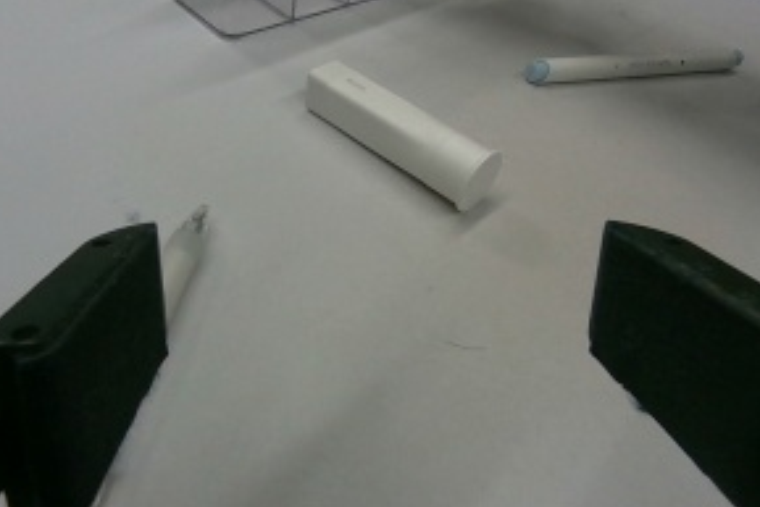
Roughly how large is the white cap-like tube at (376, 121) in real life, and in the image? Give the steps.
Real span: about 9.1 cm
Opposite edges: (308, 83), (490, 187)
Span in the image = sqrt((490 - 308)^2 + (187 - 83)^2) = 210 px
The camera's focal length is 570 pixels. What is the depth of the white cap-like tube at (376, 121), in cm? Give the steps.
Depth = focal length * real span / span in the image = 570 * 9.1 / 210 = 24.7 cm
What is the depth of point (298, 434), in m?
0.156
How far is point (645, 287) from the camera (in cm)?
8.5
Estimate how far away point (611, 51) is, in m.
0.348
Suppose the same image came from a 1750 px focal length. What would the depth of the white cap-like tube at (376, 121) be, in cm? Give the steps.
Depth = focal length * real span / span in the image = 1750 * 9.1 / 210 = 75.8 cm
